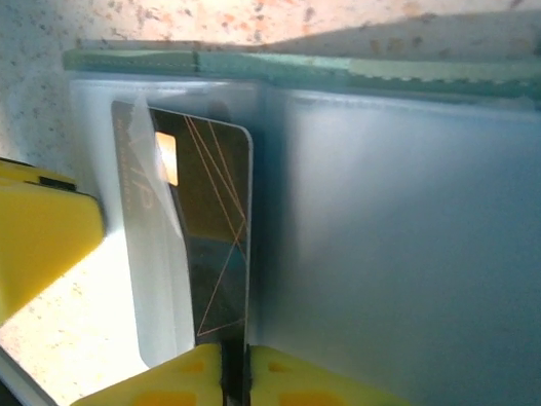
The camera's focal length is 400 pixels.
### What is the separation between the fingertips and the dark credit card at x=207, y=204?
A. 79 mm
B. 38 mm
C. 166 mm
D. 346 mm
B. 38 mm

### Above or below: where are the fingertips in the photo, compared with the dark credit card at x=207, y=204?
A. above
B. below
B. below

